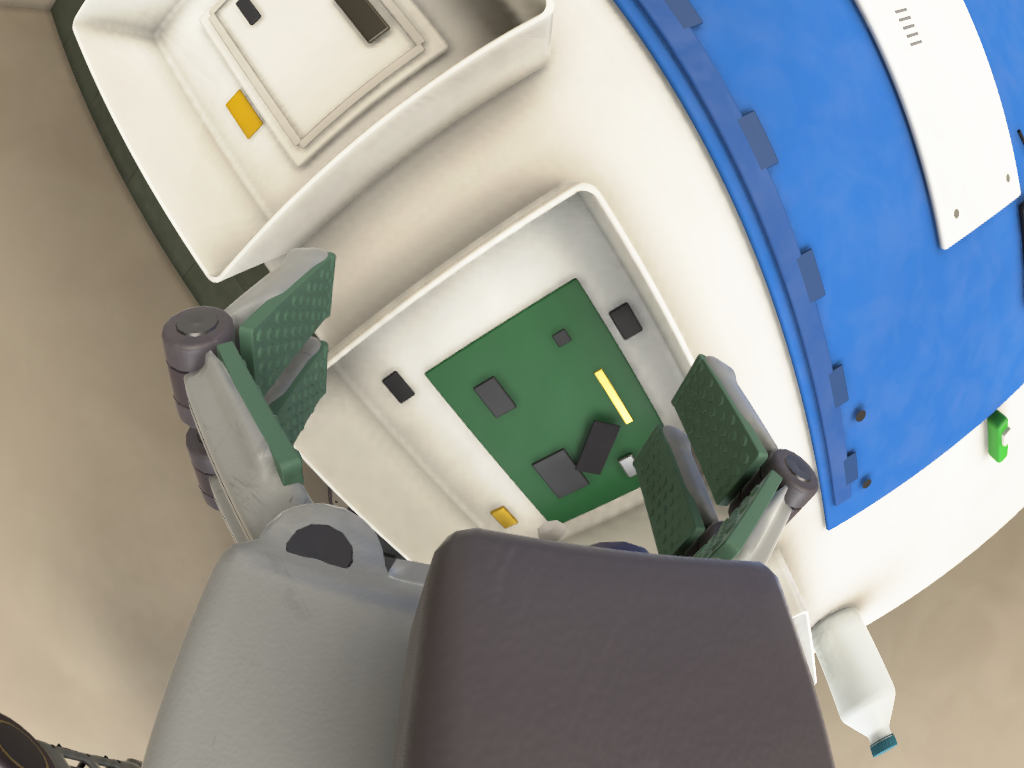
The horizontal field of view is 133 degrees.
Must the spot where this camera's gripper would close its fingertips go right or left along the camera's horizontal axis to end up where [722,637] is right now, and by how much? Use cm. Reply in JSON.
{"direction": "right", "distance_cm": 1.8}

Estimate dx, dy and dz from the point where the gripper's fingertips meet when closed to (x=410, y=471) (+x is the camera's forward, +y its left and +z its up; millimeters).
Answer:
(259, 92, -85)

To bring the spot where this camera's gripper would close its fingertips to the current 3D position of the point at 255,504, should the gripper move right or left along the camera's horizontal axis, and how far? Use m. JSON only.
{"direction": "left", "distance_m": 0.034}

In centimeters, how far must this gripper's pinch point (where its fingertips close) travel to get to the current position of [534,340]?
21.6

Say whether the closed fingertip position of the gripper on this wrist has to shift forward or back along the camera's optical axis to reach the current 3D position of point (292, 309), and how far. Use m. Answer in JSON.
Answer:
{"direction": "back", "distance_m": 0.042}

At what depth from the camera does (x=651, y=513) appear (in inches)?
5.31

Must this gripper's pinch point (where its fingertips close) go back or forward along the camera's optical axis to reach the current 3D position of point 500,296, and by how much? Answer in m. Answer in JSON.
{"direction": "forward", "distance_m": 0.202}

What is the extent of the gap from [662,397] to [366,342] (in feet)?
0.85

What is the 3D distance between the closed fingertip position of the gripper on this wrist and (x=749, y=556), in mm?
89

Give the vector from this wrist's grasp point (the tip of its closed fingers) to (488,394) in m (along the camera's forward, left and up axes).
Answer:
(0.232, 0.018, -0.013)

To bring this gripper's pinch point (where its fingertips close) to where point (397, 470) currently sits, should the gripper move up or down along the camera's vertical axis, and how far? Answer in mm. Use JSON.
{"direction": "down", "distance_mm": 81}

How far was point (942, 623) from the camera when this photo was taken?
37.37 inches

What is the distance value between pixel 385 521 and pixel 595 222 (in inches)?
11.06

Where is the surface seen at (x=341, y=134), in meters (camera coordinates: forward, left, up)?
(0.284, 0.131, 0.192)

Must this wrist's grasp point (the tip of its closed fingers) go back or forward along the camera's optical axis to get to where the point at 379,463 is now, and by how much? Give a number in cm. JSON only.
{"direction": "forward", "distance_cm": 22.5}

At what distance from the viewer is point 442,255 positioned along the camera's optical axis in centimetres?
33.0

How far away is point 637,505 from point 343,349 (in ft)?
1.05

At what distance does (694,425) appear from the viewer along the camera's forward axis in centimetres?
12.5

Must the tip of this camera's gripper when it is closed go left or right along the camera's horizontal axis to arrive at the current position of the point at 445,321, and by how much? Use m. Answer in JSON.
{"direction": "left", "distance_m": 0.051}

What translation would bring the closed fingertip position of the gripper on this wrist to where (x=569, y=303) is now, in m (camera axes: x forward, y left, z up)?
(0.197, -0.046, 0.058)
